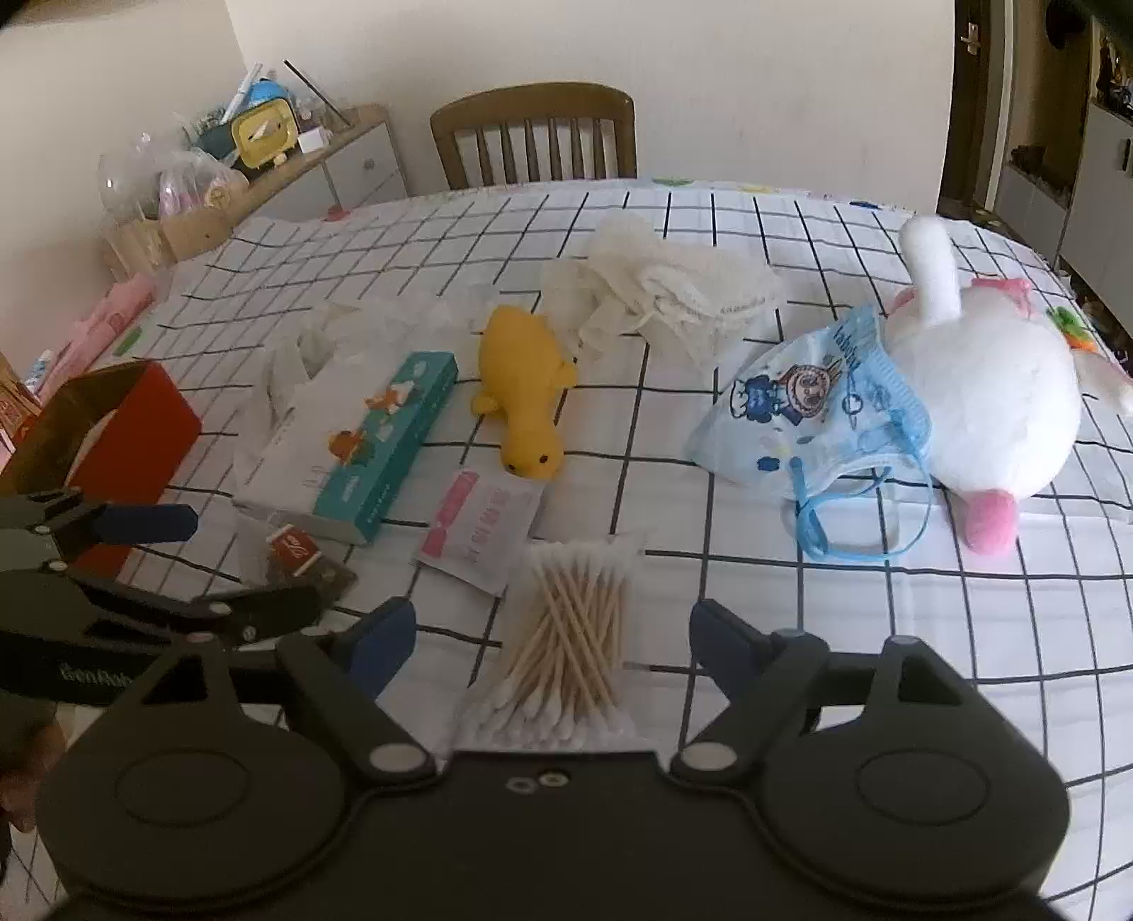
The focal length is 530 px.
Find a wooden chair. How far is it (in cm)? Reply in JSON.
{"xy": [537, 105], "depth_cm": 84.8}
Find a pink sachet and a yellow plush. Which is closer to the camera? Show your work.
Pink sachet: at (482, 525), depth ≈ 20.8 cm
Yellow plush: at (525, 383), depth ≈ 24.3 cm
Depths: 20.8 < 24.3
Answer: pink sachet
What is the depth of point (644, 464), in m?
0.233
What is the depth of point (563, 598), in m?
0.173
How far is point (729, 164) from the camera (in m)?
0.965
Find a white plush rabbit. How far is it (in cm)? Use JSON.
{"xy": [992, 383], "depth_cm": 14.7}
